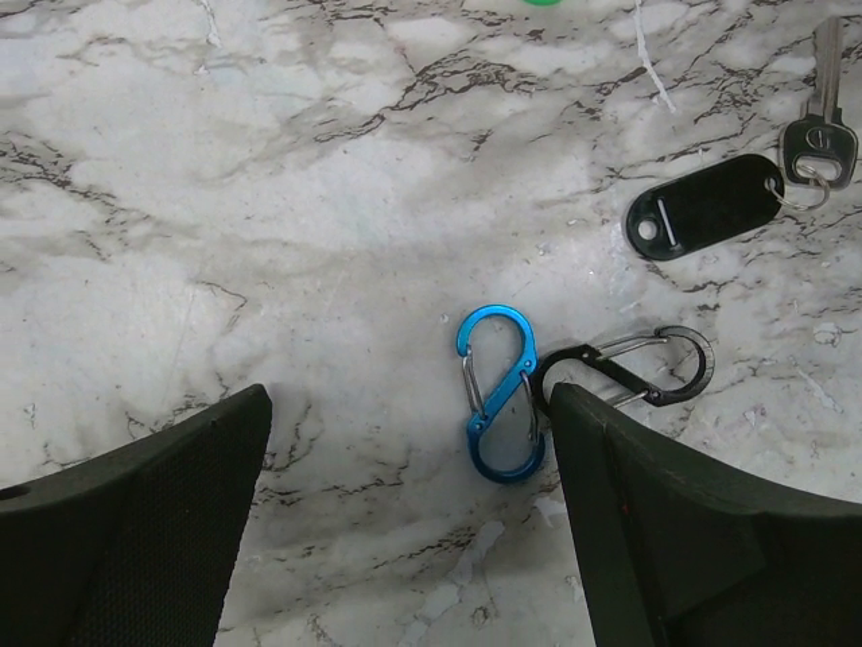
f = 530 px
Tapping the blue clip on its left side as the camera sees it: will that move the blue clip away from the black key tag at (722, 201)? no
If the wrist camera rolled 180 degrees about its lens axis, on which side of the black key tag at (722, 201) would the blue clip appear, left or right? right
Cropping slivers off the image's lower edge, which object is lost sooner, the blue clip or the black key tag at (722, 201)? the blue clip
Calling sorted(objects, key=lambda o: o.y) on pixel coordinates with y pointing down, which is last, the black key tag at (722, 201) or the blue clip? the blue clip
